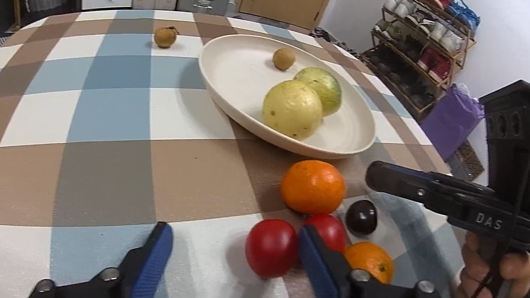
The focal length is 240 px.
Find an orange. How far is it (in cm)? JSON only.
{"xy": [312, 186], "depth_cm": 13.4}
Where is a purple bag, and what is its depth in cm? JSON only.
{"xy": [437, 126], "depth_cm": 99.4}
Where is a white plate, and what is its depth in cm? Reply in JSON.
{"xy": [238, 69], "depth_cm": 25.4}
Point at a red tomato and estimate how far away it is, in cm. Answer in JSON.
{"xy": [273, 239], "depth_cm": 11.6}
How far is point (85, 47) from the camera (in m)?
0.222
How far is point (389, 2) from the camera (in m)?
1.075
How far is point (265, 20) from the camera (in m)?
1.929
